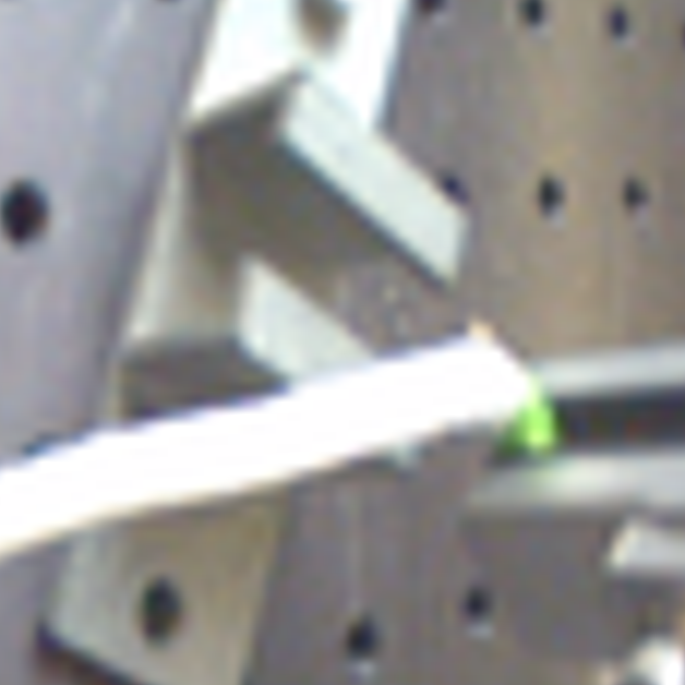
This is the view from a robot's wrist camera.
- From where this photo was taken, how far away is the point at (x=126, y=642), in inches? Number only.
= 5.9
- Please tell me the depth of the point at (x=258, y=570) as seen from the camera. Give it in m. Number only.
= 0.162
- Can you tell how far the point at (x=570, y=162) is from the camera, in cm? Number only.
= 21.3
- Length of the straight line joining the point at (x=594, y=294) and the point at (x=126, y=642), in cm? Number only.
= 10.2
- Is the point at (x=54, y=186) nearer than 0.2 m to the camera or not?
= yes
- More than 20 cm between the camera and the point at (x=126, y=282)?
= no
